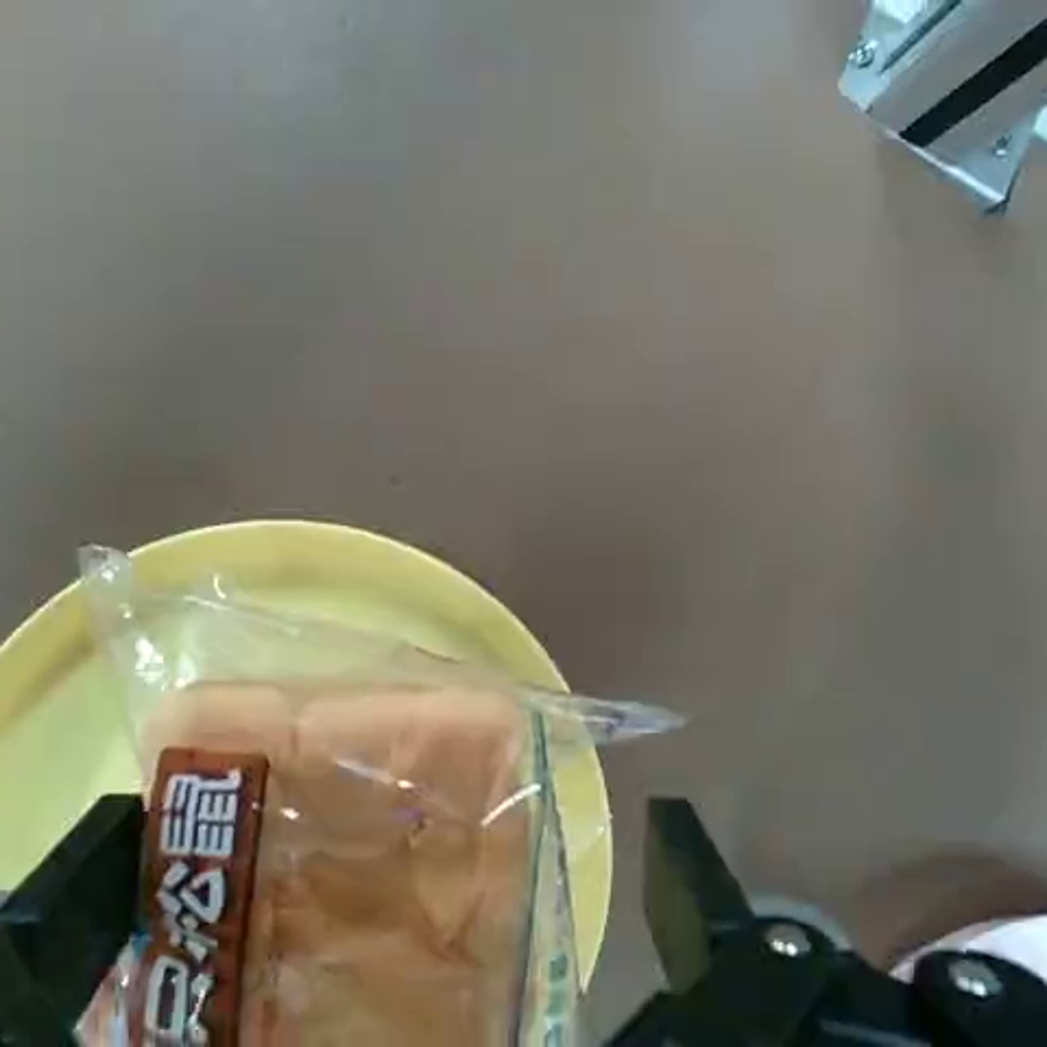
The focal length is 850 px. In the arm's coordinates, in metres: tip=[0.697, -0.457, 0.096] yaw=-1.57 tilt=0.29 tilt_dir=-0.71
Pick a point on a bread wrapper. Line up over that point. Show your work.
Bread wrapper: pixel (347, 723)
Where the gripper would land: (401, 809)
Error right in the picture ≈ -0.010 m
Error up in the picture ≈ 0.017 m
Picture right, in the arm's axes = (cos(yaw), sin(yaw)) = (cos(-1.57), sin(-1.57)) = (0.001, -1.000)
Picture up, in the arm's axes = (-sin(yaw), cos(yaw)) = (1.000, 0.001)
Move = error right × picture right + error up × picture up = -0.010 × (0.001, -1.000) + 0.017 × (1.000, 0.001) = (0.017, 0.010) m
New position = tip + move = (0.697, -0.457) + (0.017, 0.010) = (0.714, -0.447) m
Length of the move = √(0.017² + 0.010²) = 0.01972 m
Lined up to begin with (within 0.02 m)? 0.01972 < 0.02, so yes
